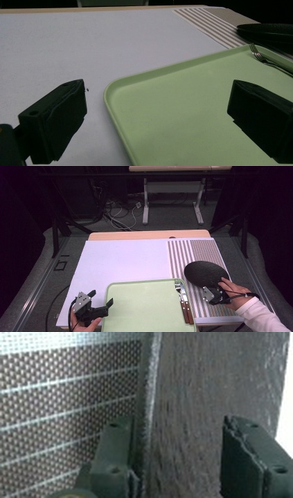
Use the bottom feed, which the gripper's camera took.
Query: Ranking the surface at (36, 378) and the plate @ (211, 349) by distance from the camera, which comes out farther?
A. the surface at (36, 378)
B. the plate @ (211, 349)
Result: B
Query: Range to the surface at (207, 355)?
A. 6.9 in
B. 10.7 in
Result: A
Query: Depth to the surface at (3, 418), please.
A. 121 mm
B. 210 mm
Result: A
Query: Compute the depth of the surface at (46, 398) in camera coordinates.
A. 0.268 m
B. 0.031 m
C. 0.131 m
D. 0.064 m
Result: C
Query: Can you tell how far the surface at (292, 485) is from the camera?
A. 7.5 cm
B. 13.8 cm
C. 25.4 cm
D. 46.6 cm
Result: A
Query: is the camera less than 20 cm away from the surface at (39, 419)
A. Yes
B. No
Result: A
